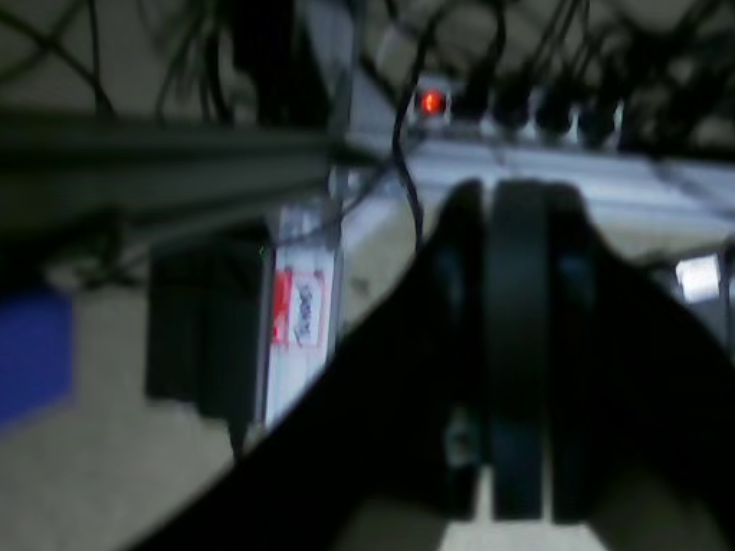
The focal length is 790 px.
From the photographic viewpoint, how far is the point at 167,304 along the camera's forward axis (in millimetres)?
860

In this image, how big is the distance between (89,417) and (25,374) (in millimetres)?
739

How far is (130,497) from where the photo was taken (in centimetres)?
99.7

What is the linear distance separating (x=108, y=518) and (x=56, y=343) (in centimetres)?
76.9

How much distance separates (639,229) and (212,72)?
495mm

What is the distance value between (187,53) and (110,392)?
39.4 centimetres

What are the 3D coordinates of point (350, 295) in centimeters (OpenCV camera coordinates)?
(-1.4, 2.2, 88.6)

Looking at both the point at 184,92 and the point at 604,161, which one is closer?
the point at 604,161

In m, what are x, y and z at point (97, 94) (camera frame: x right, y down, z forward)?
(-0.289, -0.201, 0.954)

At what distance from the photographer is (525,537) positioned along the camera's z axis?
0.879 meters

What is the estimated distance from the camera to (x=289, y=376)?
0.848 m

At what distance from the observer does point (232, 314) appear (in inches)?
33.38

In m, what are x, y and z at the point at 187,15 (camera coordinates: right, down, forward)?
(-0.187, -0.283, 0.918)

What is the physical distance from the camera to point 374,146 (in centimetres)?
81.9

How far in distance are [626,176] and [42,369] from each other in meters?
0.579

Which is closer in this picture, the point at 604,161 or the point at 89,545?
the point at 604,161

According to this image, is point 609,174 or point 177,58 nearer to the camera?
point 609,174

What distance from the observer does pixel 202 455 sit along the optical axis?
97.2 centimetres

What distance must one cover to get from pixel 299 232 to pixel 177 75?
0.249 metres

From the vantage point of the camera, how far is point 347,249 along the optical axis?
32.99 inches

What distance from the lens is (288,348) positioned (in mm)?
842
